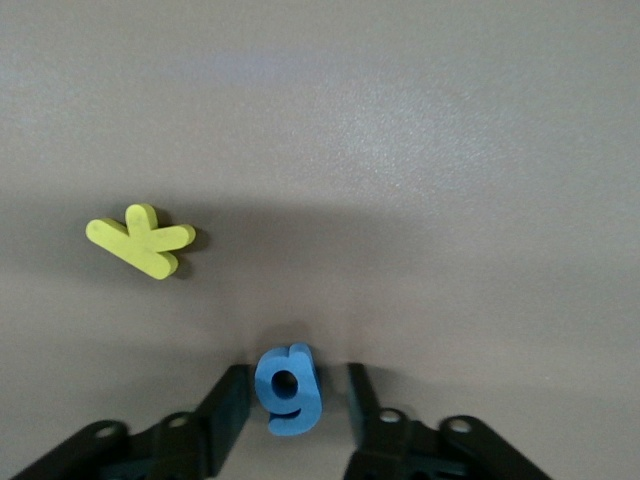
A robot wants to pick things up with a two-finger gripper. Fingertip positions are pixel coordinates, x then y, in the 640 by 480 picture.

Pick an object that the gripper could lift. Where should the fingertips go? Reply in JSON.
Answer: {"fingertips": [[236, 397], [347, 371]]}

